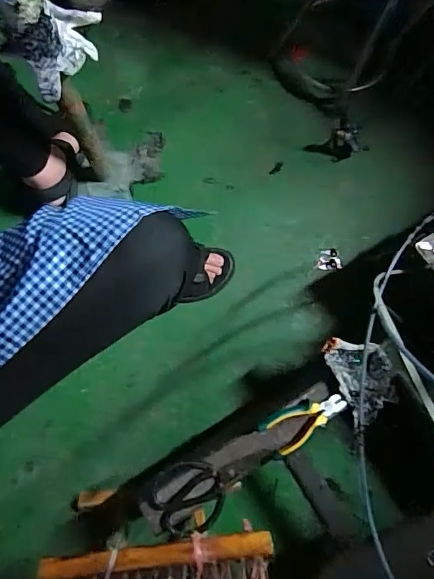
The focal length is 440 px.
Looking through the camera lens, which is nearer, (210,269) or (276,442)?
(276,442)

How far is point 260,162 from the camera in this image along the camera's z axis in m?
1.03

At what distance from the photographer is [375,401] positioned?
0.79m

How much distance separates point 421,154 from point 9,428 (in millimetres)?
1080

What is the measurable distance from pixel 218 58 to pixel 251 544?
3.433 feet

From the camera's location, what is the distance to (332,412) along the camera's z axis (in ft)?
2.53

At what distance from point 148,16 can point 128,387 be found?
89.6 centimetres

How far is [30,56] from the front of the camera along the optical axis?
51.0 centimetres

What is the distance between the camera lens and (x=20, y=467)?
2.924 feet

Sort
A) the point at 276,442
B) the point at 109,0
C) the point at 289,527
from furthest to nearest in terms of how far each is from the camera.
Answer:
1. the point at 109,0
2. the point at 289,527
3. the point at 276,442

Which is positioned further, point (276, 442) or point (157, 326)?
point (157, 326)

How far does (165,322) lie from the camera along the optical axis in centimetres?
95.5

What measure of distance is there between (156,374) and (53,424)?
23.7cm

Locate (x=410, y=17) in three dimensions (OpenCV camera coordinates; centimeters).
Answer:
(37.6, -54.7, 89.2)

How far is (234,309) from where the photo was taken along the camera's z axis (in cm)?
99.0

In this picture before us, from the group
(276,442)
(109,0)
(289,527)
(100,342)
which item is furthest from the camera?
(109,0)

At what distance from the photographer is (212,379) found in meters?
0.96

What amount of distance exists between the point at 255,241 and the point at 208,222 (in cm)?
11.7

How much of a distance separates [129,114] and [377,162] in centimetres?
59.9

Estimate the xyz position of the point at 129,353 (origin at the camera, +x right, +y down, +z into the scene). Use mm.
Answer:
(-198, 133, 941)

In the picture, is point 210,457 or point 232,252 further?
point 232,252

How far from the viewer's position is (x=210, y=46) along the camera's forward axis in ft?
3.54

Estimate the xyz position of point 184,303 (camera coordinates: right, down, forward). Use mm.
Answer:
(-80, 25, 966)
